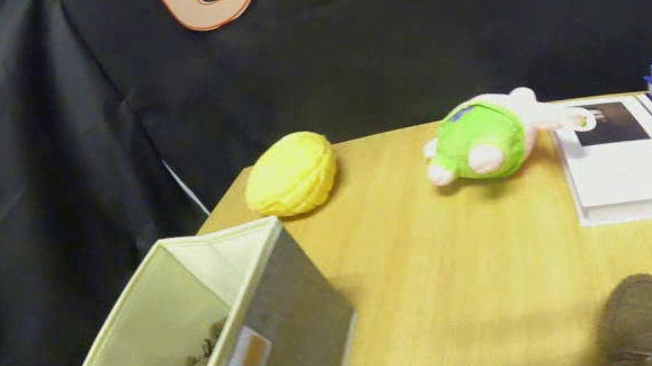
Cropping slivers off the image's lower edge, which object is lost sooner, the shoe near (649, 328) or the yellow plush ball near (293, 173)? the shoe
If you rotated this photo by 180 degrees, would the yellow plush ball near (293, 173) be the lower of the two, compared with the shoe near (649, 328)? yes
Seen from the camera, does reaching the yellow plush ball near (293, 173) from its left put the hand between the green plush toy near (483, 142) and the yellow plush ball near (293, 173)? no
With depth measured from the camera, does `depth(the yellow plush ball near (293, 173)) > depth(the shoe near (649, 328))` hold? yes
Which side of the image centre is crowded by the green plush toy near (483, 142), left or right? right
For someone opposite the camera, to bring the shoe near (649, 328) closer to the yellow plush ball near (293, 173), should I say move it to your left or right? right
